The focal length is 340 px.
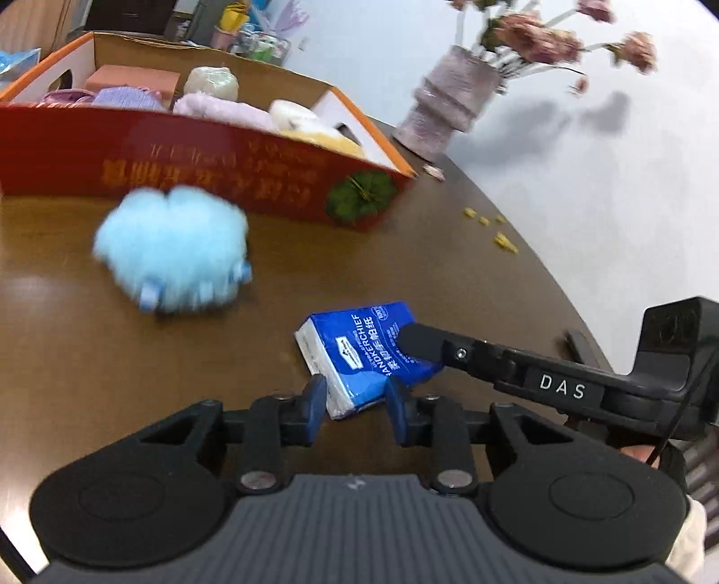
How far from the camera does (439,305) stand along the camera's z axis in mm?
296

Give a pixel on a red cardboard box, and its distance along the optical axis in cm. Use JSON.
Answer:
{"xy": [202, 173], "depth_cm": 18.8}

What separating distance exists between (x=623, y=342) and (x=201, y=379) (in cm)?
69.4

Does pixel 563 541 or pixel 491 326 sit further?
pixel 491 326

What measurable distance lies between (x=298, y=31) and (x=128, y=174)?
1956 mm

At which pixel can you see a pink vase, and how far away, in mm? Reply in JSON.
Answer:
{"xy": [450, 112], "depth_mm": 534}

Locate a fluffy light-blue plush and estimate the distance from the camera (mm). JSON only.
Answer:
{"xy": [173, 254], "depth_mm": 139}

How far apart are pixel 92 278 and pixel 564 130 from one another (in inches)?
31.69

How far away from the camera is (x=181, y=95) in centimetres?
28.9

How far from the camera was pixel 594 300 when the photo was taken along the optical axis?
55.2cm

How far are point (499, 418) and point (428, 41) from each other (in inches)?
45.55

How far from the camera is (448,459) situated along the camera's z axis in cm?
6.6

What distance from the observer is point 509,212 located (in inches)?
27.25

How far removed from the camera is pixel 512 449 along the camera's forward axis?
6.8 cm

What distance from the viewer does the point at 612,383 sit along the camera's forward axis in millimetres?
102

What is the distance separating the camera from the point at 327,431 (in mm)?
163

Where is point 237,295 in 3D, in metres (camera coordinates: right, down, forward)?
(-0.071, -0.002, 0.188)

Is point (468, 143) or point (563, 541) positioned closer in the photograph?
point (563, 541)

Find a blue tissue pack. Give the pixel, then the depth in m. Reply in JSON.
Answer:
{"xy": [360, 351], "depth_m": 0.173}

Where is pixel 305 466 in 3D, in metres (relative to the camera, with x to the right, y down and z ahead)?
(-0.026, 0.079, 0.144)

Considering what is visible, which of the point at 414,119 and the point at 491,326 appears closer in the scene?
the point at 491,326
